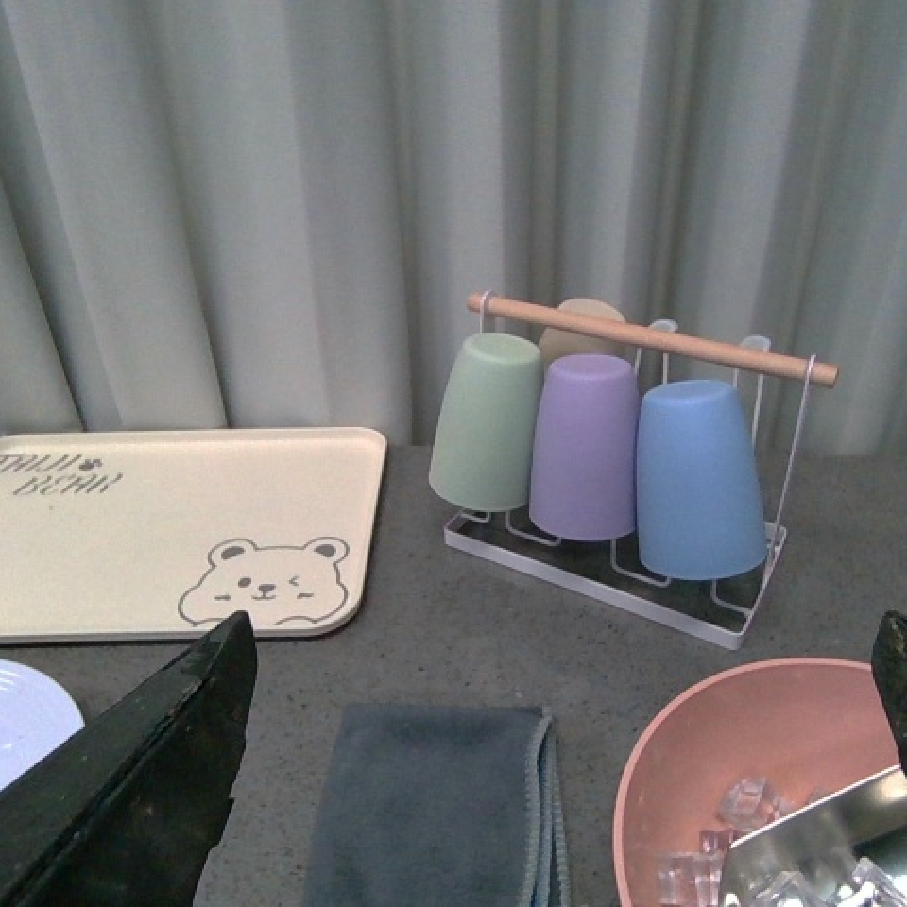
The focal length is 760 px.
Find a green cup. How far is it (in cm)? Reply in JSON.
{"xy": [494, 388], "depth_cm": 48.4}
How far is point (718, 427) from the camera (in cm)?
42.8
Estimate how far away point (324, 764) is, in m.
0.413
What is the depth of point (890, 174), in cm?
60.7
